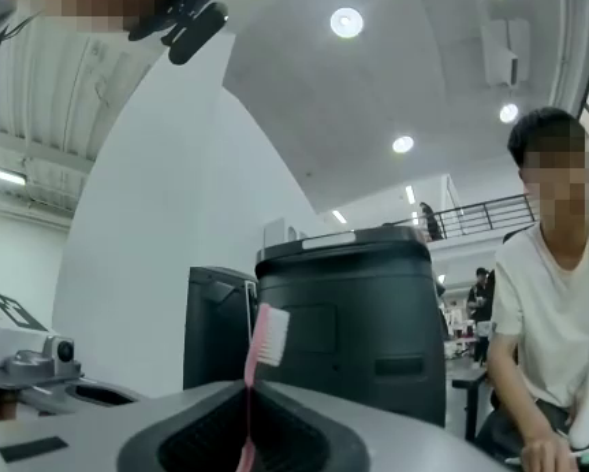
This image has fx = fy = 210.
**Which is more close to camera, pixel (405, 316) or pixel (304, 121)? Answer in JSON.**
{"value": "pixel (405, 316)"}

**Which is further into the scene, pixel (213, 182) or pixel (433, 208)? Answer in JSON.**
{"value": "pixel (433, 208)"}

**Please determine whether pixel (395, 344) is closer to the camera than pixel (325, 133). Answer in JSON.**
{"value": true}

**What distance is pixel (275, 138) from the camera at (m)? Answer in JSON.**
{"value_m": 4.58}

